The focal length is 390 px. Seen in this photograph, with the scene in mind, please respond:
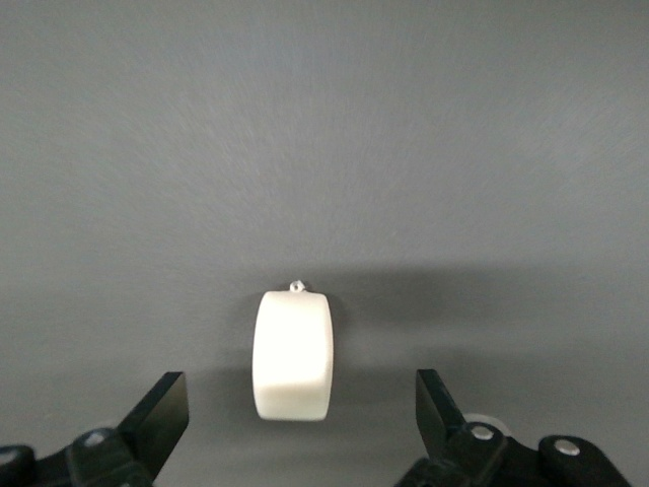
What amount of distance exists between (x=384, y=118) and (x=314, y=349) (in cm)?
12.2

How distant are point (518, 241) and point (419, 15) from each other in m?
0.130

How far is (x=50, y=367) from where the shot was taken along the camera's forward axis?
212 mm

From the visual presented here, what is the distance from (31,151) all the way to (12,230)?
43 mm

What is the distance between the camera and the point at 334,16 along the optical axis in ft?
0.659

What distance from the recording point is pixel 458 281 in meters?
0.212

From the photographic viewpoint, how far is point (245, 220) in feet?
0.681

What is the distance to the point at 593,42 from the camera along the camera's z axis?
204 millimetres

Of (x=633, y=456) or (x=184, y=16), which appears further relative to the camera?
(x=633, y=456)

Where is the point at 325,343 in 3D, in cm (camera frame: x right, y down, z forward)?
(-0.1, 4.3, 17.7)

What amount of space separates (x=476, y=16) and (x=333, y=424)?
230 mm

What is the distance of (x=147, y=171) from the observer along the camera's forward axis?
20.5 centimetres

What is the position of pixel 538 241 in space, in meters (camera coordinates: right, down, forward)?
(0.114, -0.003, 0.211)

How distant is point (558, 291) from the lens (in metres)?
0.213

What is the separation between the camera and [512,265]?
211 millimetres

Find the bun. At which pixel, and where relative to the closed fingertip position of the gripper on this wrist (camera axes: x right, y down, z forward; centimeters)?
(291, 355), offset (-0.5, -1.5, 0.8)
